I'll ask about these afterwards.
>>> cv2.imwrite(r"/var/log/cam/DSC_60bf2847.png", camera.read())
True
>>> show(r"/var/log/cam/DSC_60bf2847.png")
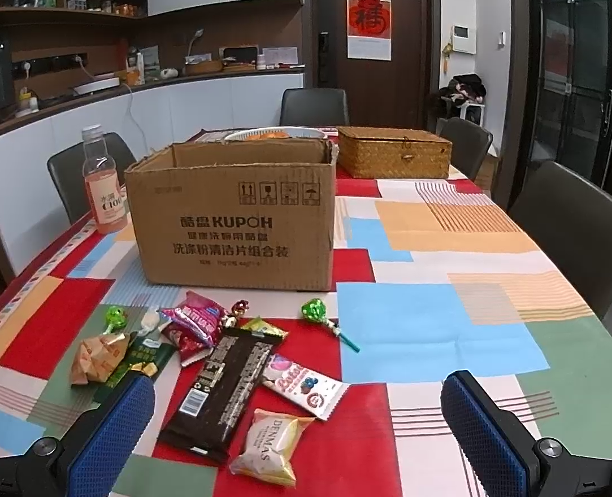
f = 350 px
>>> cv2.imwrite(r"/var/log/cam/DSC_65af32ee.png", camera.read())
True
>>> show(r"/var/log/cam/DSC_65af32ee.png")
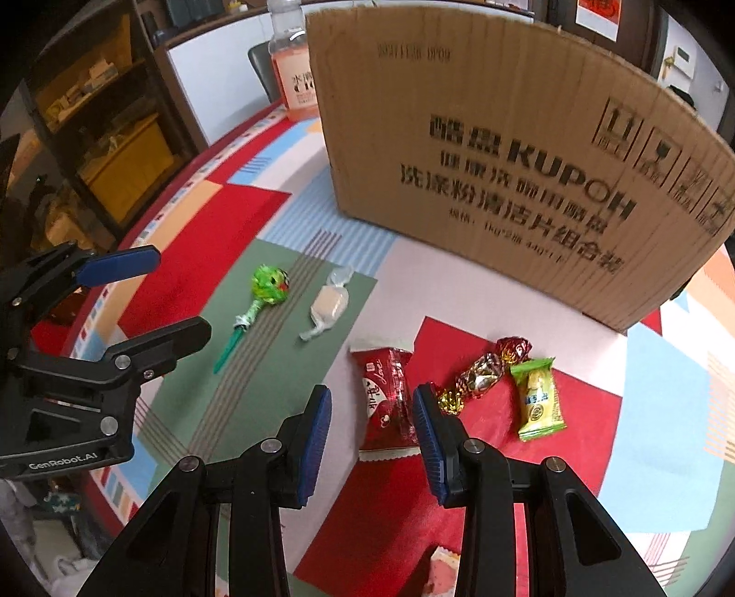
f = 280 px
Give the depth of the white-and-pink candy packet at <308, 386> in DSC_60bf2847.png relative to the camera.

27.2 centimeters

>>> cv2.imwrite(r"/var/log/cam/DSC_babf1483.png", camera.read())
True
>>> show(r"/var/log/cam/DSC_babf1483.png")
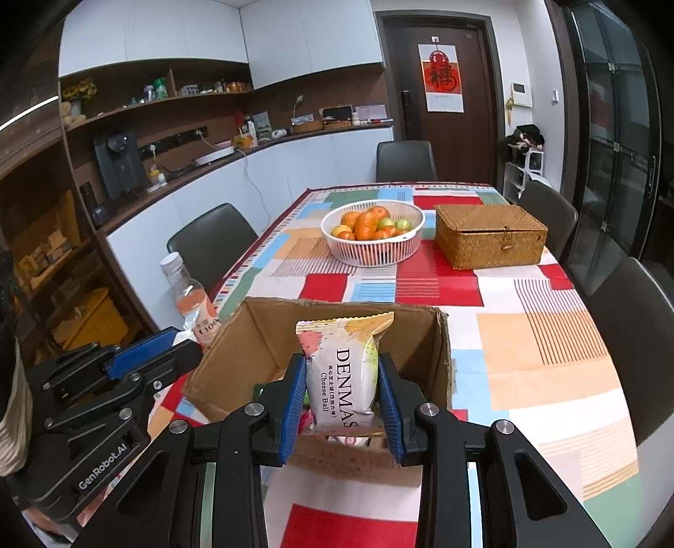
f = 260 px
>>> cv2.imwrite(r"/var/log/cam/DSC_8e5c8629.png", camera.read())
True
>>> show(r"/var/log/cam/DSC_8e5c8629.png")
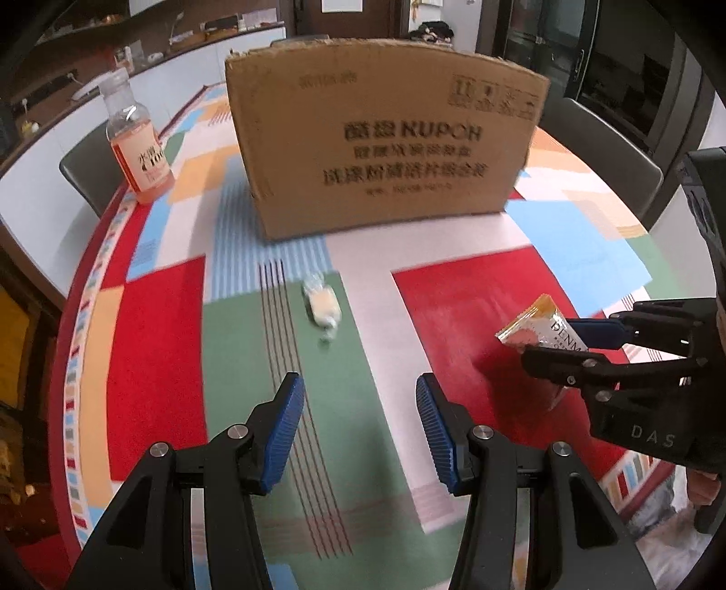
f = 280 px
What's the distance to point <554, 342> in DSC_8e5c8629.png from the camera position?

13.3 centimeters

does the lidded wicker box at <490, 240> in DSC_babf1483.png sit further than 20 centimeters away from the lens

Yes

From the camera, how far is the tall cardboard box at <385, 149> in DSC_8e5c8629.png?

16.6 centimeters

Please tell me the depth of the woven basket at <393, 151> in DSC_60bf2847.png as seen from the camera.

74.0 centimeters

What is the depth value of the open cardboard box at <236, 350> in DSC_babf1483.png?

28.5 centimeters

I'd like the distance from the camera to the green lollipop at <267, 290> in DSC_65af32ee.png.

16.0 centimeters

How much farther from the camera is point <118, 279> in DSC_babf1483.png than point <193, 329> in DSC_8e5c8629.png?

58.6 centimeters

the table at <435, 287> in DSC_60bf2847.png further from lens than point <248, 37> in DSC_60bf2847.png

No

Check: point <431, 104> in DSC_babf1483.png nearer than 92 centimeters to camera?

No

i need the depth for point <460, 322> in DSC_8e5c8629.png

18.5 centimeters

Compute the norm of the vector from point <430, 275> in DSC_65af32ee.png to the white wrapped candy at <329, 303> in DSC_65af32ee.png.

6.6 centimeters

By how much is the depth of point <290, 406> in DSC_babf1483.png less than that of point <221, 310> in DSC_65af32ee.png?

9.8 centimeters

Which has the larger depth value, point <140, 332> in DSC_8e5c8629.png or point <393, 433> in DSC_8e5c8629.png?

Point <140, 332> in DSC_8e5c8629.png

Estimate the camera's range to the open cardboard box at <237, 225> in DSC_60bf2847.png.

35.9 centimeters

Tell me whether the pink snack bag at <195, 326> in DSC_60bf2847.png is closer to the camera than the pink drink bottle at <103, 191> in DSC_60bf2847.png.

Yes

